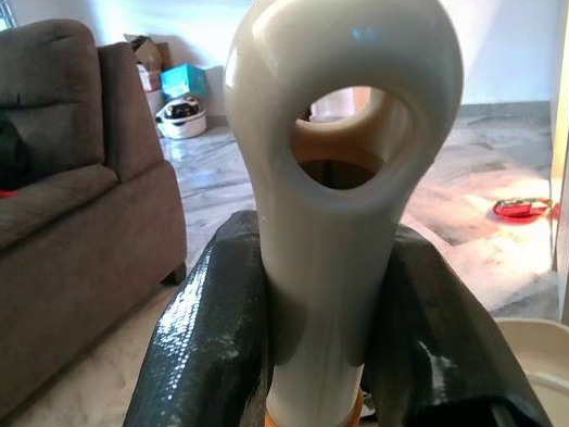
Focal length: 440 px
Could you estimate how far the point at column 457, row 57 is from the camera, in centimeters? about 7.8 centimeters
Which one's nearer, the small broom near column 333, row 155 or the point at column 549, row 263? the small broom near column 333, row 155
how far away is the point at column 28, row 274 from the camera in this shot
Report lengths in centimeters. about 98.6 centimeters
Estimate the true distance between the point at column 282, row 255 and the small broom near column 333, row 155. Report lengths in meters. about 0.017 meters
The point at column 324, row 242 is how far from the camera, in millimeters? about 63 millimeters
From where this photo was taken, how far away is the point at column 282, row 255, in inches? about 2.6 inches
